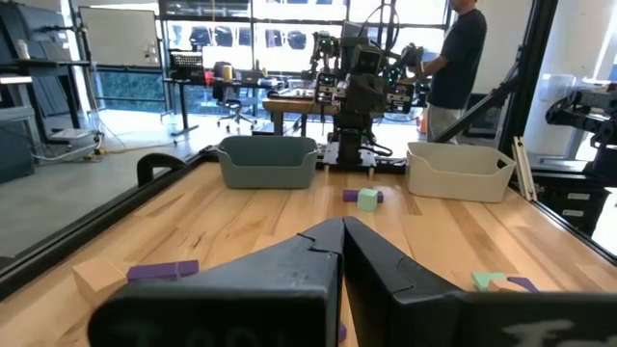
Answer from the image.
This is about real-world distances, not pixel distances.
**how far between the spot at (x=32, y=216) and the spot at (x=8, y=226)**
About 0.15 m

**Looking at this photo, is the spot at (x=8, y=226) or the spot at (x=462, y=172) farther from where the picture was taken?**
The spot at (x=8, y=226)

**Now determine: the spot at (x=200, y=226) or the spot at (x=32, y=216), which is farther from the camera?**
The spot at (x=32, y=216)

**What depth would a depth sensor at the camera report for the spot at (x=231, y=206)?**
About 0.55 m

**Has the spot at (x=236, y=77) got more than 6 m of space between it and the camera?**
No

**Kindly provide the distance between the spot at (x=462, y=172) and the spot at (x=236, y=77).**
About 3.47 m

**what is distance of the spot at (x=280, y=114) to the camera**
About 2.09 m

